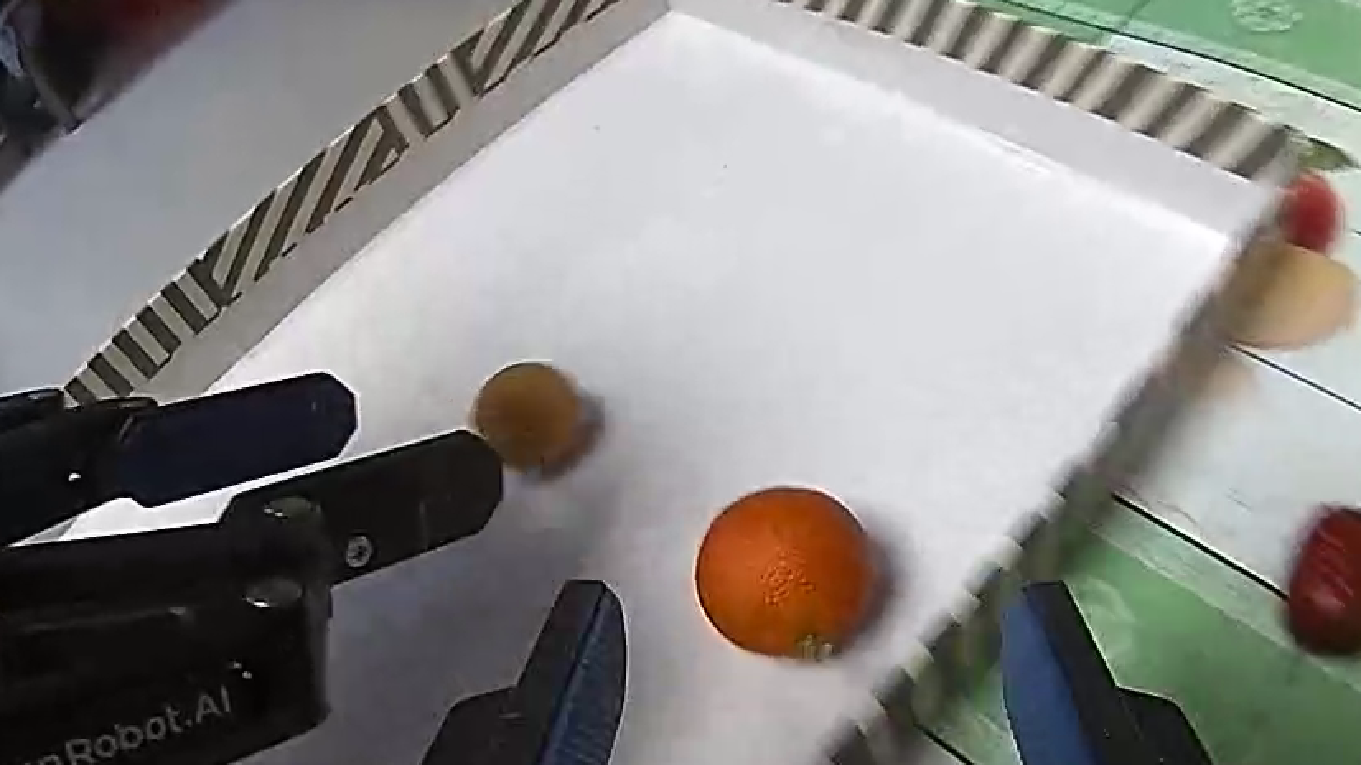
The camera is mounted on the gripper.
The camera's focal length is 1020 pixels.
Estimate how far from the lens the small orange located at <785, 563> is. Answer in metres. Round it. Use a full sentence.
In this image, the depth of the small orange located at <785, 563> is roughly 0.17 metres.

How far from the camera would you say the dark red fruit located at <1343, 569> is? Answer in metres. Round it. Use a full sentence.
Seen from the camera, the dark red fruit located at <1343, 569> lies at a depth of 0.16 metres.

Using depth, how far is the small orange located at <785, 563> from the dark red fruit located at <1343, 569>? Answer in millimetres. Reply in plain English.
Straight-line distance, the small orange located at <785, 563> to the dark red fruit located at <1343, 569>: 98 millimetres.

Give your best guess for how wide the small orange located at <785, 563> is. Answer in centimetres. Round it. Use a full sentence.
The span of the small orange located at <785, 563> from edge to edge is 3 centimetres.

